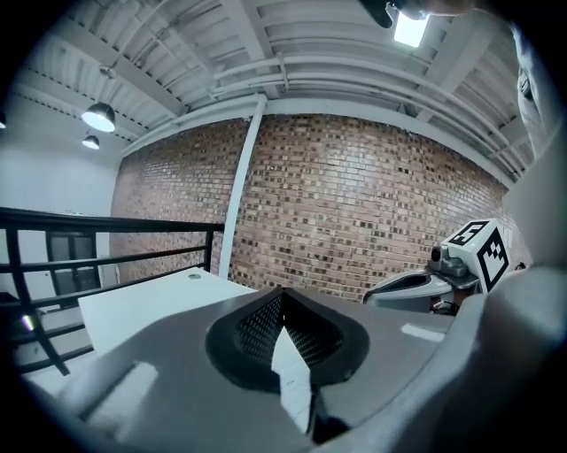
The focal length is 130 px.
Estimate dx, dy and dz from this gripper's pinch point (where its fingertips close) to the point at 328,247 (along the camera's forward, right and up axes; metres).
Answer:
(1.052, 0.398, -0.152)

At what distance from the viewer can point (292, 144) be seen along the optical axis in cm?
127.4

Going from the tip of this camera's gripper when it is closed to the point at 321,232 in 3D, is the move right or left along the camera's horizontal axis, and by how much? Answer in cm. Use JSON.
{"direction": "right", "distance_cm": 33.5}

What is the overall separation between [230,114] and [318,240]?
1.983 meters

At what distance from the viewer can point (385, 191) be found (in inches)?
41.70

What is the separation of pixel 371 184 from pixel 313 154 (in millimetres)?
634

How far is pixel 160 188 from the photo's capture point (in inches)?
68.85

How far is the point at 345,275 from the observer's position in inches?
43.93

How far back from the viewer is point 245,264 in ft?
4.361

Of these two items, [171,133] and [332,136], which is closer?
[332,136]

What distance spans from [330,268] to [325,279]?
11.3 centimetres

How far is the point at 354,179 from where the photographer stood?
3.708 feet

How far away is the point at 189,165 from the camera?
159.7 cm

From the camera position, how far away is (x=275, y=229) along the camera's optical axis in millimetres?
1274

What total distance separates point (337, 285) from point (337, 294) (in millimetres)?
91

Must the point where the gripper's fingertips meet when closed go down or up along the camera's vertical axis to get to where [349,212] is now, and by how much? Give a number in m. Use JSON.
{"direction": "up", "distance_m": 0.160}

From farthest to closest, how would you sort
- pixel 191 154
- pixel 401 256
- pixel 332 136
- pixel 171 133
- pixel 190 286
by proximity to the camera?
1. pixel 171 133
2. pixel 191 154
3. pixel 332 136
4. pixel 401 256
5. pixel 190 286

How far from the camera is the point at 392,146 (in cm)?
104.4

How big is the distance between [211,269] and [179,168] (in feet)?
5.188

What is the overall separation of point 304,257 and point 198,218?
1.348 m

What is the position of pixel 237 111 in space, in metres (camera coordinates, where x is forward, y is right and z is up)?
(1.444, -0.615, 1.548)

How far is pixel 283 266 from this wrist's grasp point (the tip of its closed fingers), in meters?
1.186

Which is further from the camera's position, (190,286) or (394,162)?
(394,162)

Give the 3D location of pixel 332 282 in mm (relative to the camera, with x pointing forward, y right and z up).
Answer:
(1139, 457, -539)

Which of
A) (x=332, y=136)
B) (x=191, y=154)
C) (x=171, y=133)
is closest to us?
(x=332, y=136)

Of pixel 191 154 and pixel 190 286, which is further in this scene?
pixel 191 154

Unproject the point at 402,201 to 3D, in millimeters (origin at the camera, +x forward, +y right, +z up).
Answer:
(1016, 1136, 222)
